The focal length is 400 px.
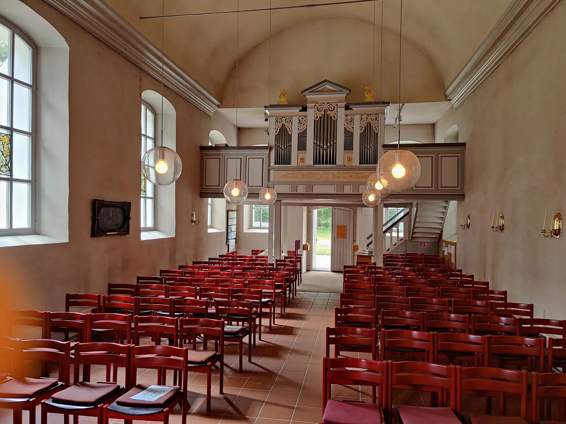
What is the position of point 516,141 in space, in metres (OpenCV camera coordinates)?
(4.30, -1.30, 7.46)

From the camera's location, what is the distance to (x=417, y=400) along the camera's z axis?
4.27m

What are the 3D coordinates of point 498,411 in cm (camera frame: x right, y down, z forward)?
(217, 201, 407)

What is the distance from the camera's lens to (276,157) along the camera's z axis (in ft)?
39.1

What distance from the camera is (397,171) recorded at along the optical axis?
435 cm

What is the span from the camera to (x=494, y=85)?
339 inches

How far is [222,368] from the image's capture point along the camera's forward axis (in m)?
4.38

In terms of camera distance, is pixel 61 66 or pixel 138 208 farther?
pixel 138 208

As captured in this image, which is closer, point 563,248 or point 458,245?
point 563,248

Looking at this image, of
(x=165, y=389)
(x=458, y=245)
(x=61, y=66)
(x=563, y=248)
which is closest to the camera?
(x=165, y=389)

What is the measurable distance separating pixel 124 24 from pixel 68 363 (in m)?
6.63

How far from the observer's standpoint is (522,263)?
23.3 feet

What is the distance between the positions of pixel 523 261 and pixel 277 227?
6.81 m

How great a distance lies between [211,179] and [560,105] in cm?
899

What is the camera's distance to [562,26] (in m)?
5.82

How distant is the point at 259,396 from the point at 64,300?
3889mm

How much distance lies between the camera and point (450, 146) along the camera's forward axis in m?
10.9

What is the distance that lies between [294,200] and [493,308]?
7.36 m

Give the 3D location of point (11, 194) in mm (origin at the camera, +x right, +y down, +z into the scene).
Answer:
(-4124, -263, 6156)

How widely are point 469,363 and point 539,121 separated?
405 centimetres

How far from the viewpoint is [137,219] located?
884cm

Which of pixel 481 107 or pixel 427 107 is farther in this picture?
pixel 427 107

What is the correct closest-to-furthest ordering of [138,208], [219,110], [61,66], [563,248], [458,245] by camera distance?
[563,248] → [61,66] → [138,208] → [458,245] → [219,110]
